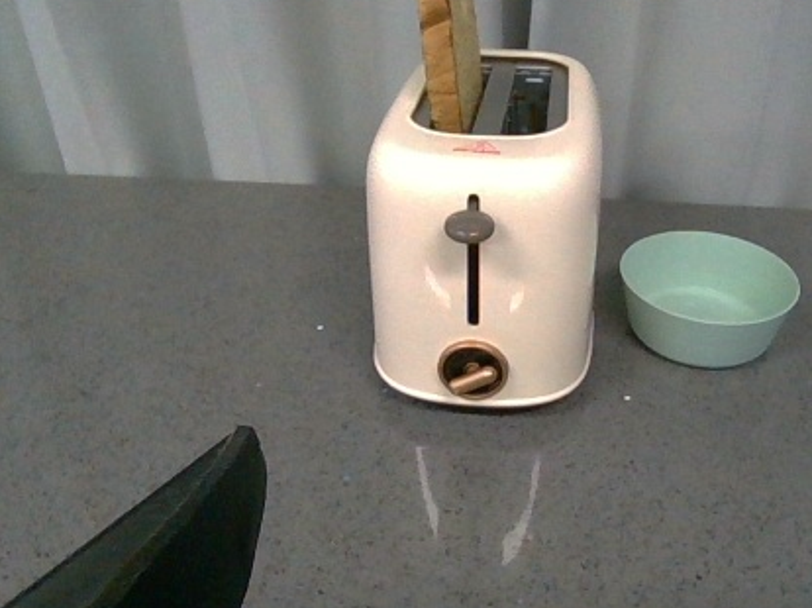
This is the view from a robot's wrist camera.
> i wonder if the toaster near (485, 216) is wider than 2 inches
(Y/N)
Y
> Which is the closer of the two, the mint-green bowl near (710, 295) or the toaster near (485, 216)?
The toaster
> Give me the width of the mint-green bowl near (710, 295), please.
About 11.2 centimetres
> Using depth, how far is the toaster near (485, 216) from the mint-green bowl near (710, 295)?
About 26.4 centimetres
